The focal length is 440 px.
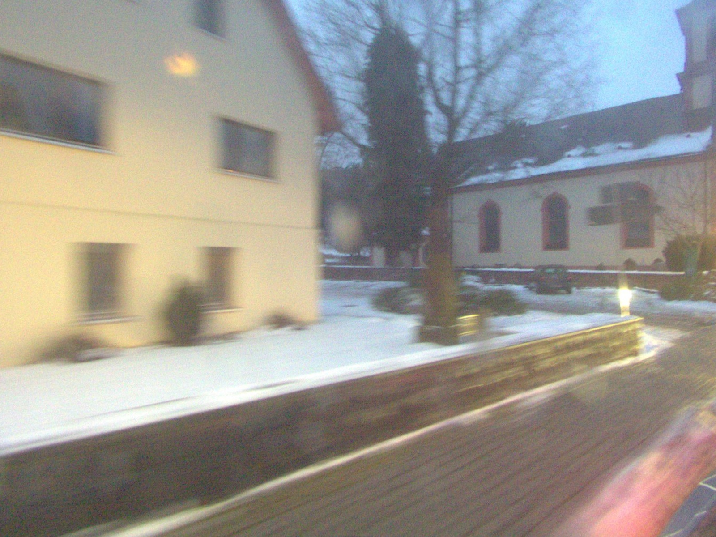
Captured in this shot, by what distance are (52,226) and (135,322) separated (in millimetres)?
2001

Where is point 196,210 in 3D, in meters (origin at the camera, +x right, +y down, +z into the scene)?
(-3.19, -1.09, 8.76)

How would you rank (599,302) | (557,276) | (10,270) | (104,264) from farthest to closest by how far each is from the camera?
(557,276)
(599,302)
(104,264)
(10,270)

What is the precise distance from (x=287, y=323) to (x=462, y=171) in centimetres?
857

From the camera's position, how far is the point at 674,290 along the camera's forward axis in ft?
58.6

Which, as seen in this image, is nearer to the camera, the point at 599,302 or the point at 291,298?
the point at 291,298

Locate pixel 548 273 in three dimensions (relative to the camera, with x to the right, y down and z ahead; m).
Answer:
(9.30, 0.22, 21.73)

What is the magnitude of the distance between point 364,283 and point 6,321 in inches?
1006

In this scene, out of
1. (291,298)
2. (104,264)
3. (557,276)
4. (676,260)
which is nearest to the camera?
(104,264)

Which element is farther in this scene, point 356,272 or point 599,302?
point 356,272

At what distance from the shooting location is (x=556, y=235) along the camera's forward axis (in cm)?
3523

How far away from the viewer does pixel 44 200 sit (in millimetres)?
6826

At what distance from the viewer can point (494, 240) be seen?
127 feet

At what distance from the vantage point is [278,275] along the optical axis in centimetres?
1030

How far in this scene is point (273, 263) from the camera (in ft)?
33.5

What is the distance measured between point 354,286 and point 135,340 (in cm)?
2170

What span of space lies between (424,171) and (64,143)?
8852mm

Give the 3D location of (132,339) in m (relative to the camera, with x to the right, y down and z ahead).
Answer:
(-3.96, 1.20, 7.81)

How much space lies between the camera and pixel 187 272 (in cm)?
856

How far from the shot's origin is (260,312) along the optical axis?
391 inches

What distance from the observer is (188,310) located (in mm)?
8047

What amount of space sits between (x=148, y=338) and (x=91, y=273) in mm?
1450

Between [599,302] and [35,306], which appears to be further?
[599,302]
